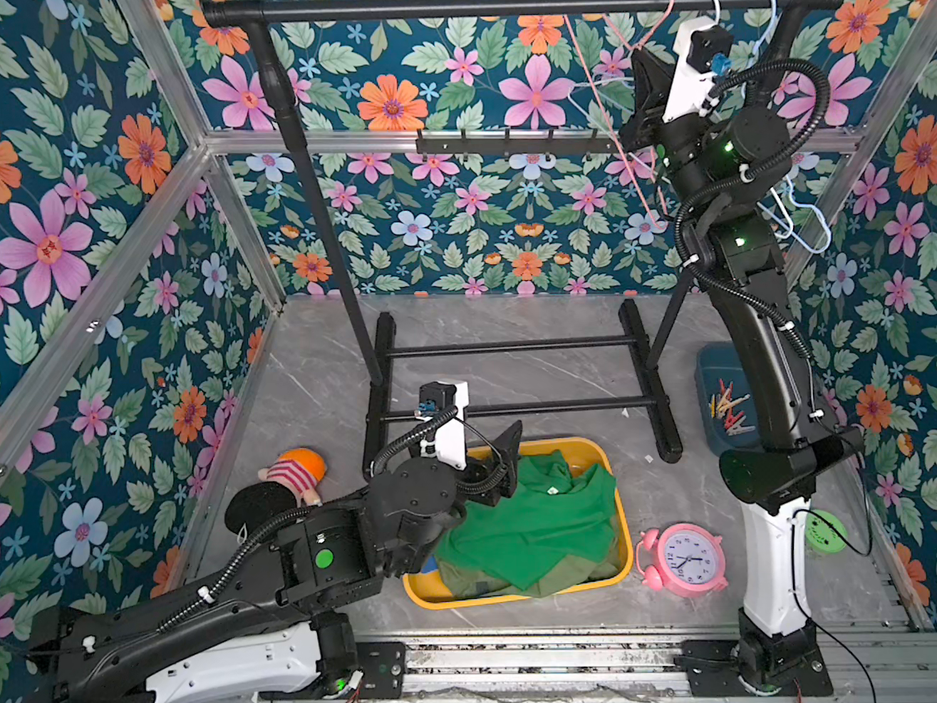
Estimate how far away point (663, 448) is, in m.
0.964
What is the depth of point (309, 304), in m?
1.246
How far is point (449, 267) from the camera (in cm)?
120.0
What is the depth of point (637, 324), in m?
1.150
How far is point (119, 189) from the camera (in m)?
0.775
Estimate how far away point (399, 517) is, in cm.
43.2
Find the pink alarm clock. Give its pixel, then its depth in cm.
(671, 560), 83.1 cm
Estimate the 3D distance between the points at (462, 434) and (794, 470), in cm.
32.8
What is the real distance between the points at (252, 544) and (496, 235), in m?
0.829
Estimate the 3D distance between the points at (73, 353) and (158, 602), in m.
0.380
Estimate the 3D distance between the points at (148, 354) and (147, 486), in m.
0.213
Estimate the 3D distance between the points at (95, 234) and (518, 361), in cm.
74.0
